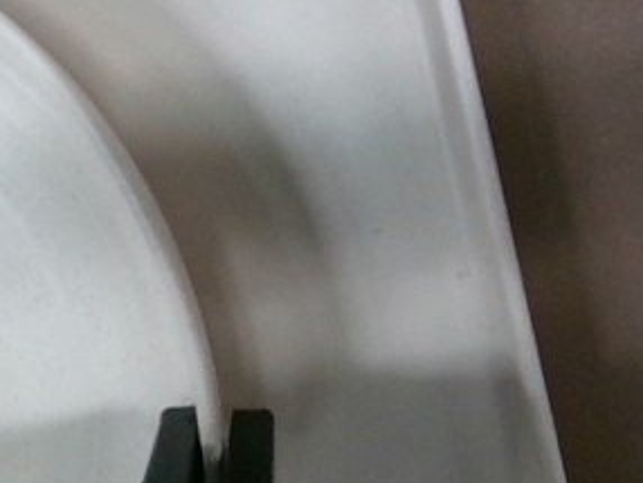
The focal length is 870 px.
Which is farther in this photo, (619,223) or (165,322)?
(165,322)

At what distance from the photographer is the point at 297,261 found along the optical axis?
161 millimetres

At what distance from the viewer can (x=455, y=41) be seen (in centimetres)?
14.0

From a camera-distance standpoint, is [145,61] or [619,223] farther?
[145,61]

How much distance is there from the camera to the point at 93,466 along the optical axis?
0.185 metres

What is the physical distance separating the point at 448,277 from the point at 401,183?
0.71 inches

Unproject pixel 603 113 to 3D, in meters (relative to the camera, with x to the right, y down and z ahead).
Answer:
(0.045, -0.021, 0.141)

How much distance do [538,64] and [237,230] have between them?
0.062 m

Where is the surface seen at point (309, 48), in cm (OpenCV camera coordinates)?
(-0.2, -3.4, 15.3)

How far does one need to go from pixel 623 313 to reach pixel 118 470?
0.104m

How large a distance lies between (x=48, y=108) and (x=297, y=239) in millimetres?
55

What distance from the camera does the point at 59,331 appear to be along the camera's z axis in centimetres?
18.0

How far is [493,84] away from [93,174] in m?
0.077

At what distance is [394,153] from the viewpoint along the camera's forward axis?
15.1 cm

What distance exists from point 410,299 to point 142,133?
6.0 centimetres

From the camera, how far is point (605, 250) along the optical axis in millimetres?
145

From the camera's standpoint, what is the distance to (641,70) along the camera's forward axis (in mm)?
138

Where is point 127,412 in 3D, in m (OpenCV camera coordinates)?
(-0.039, 0.034, 0.178)

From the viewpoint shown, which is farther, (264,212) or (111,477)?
(111,477)

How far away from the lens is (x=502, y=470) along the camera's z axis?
6.14 inches

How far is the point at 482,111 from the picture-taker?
145mm
